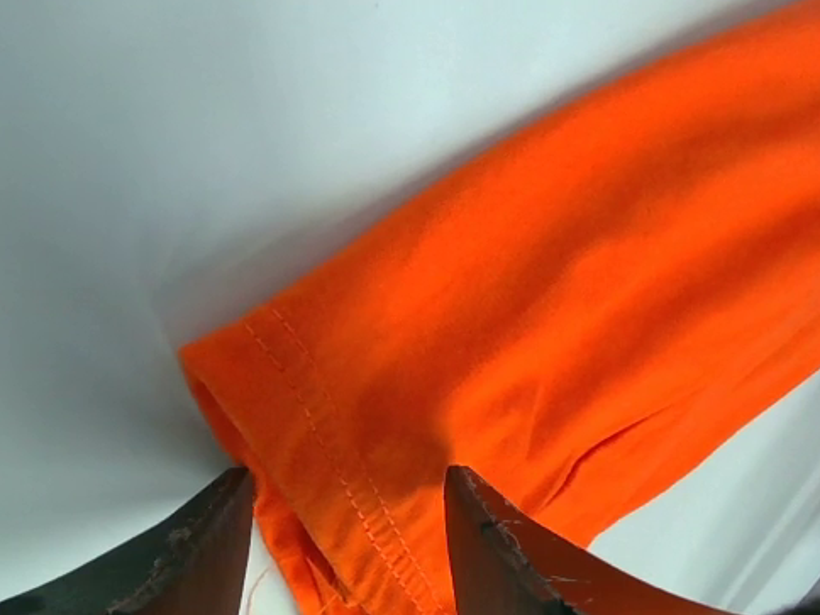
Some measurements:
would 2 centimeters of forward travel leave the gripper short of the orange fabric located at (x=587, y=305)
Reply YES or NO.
YES

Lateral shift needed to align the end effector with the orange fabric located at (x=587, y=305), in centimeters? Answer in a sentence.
For the fingers to line up with the orange fabric located at (x=587, y=305), the hand should shift 6.6 centimeters right.

